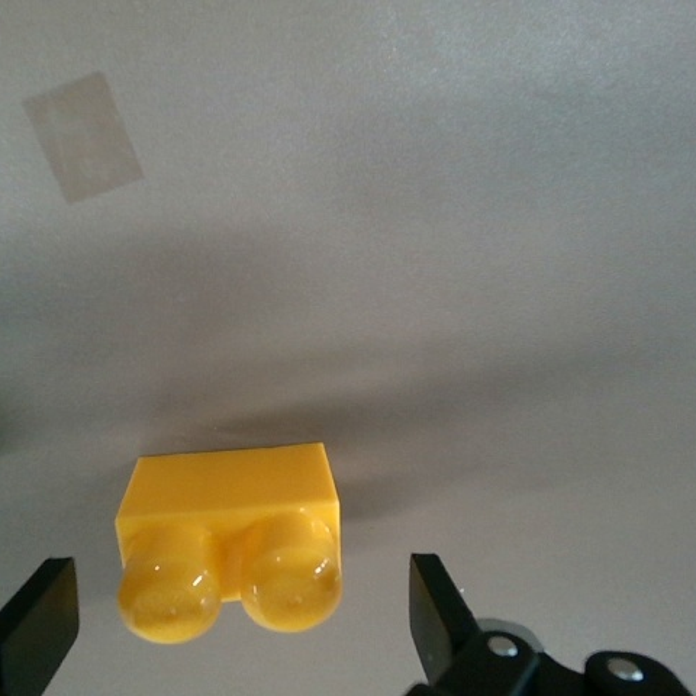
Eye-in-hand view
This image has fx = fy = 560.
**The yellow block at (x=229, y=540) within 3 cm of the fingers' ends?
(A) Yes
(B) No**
A

